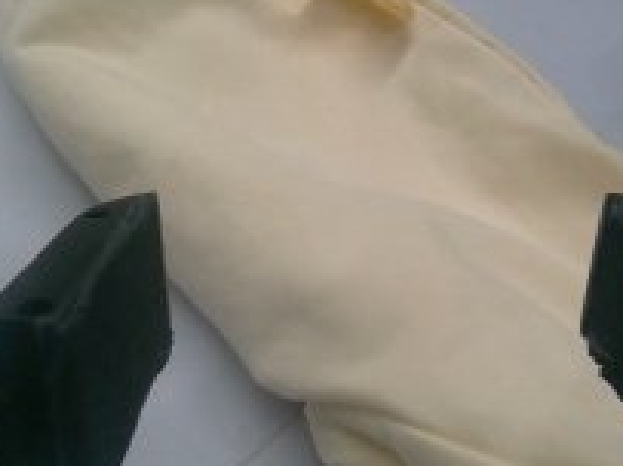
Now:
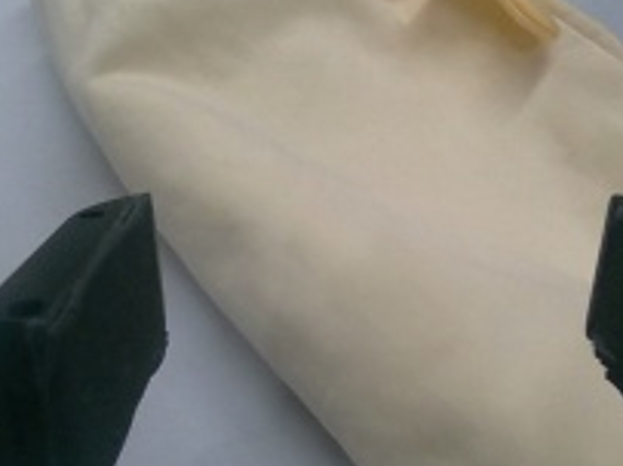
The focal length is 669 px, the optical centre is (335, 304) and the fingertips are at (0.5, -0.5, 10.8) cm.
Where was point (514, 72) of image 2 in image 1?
[381, 48]
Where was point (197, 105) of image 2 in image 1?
[106, 72]
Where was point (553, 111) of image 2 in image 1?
[415, 79]
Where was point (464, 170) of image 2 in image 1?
[338, 124]
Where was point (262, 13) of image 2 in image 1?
[162, 0]
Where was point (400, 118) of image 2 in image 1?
[284, 85]
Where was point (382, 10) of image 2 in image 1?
[270, 3]
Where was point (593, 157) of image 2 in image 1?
[447, 112]
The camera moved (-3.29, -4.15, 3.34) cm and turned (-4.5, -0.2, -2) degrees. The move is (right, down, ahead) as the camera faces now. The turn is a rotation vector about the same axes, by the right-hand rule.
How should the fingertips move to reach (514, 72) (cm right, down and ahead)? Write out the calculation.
Same point in image 1: (381, 48)
Lens distortion: small
Without the rotation = (381, 48) rotated by (4.5, 0.2, 2) degrees = (395, -12)
Disparity in x = 395 - 514 = -119 px
Pixels from centre = 395 - 335 = 60 px
Depth = (focal length · move right - pixels from centre · move ahead) / disparity = (669 · (-3.29) - 60 · 3.34) / (-119) = (-2201.01 - 200.4) / (-119) = -2401.41 / (-119) = 20.2 cm
Right of the camera = (x - centre x) · depth / focal length = (514 - 335) · 20.2 / 669 = 5.4 cm
Down from the camera = (y - centre y) · depth / focal length = (72 - 304) · 20.2 / 669 = -7.0 cm
Offset = (right, down, depth) - fingertips = (5.4, -7.0, 20.2) - (0.5, -0.5, 10.8) = (4.9, -6.5, 9.4) cm
Would closing now pinch that exact spot? no
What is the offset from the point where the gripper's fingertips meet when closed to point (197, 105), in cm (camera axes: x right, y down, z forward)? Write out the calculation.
Same point in image 1: (106, 72)
Lens distortion: small
Without the rotation = (106, 72) rotated by (4.5, 0.2, 2) degrees = (111, 4)
Disparity in y = 4 - 105 = -101 px
Pixels from centre = 4 - 304 = -300 px
Depth = (focal length · move down - pixels from centre · move ahead) / disparity = (669 · (-4.15) - (-300) · 3.34) / (-101) = (-2776.35 - (-1002)) / (-101) = -1774.35 / (-101) = 17.6 cm
Right of the camera = (x - centre x) · depth / focal length = (197 - 335) · 17.6 / 669 = -3.6 cm
Down from the camera = (y - centre y) · depth / focal length = (105 - 304) · 17.6 / 669 = -5.2 cm
Offset = (right, down, depth) - fingertips = (-3.6, -5.2, 17.6) - (0.5, -0.5, 10.8) = (-4.1, -4.7, 6.8) cm
Would closing now pinch that exact spot? no
